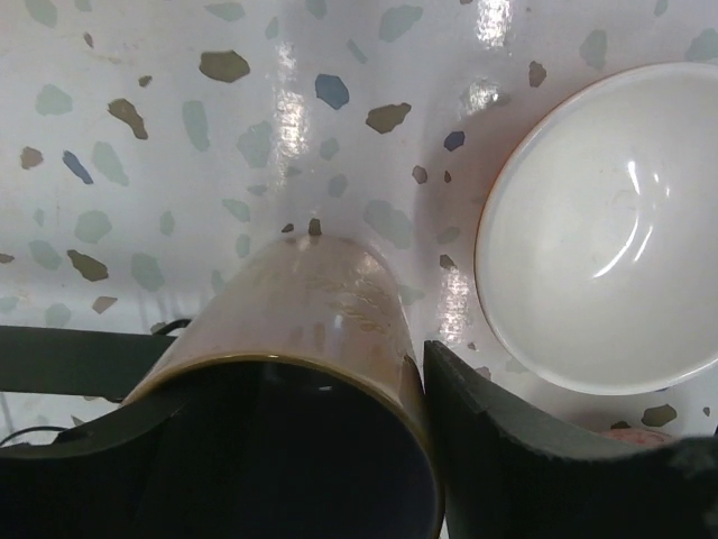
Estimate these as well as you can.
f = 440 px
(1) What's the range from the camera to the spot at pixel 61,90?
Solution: Roughly 18.2 cm.
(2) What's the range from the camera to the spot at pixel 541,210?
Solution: Roughly 20.2 cm.
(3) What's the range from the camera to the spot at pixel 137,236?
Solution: Roughly 20.3 cm.
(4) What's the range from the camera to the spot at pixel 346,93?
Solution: Roughly 18.5 cm.
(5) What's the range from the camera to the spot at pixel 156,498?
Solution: Roughly 6.9 cm.
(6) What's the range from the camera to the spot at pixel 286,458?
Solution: Roughly 18.2 cm.
